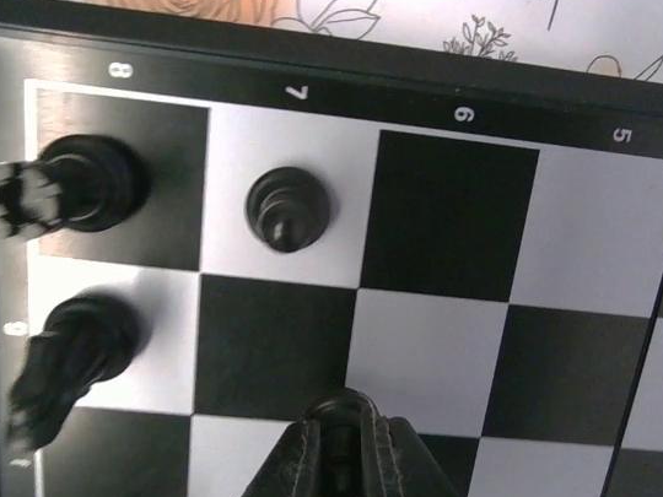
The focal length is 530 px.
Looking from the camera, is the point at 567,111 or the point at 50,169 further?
the point at 567,111

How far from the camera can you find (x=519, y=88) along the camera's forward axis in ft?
0.323

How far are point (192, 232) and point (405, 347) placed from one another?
0.049 meters

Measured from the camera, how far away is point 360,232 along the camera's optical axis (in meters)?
0.104

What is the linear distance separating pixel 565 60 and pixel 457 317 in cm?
6.0

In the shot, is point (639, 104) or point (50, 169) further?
point (639, 104)

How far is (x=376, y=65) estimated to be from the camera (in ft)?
0.319

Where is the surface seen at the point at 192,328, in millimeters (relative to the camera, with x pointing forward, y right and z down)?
(107, -28, 16)

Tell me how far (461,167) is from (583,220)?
0.028 metres

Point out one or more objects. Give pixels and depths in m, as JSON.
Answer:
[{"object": "knight", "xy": [69, 356], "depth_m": 0.088}, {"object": "black rook", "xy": [69, 190], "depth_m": 0.079}, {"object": "pawn", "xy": [287, 209], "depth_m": 0.087}]

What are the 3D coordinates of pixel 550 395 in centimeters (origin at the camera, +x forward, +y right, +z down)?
(11.3, 4.8, 3.2)

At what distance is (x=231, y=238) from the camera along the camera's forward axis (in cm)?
10.3

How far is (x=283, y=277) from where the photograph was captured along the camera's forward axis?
0.105m

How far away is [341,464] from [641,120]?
3.40 inches

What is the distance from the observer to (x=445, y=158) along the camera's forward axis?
101mm

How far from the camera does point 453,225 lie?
4.10 inches

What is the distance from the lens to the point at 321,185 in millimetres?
98
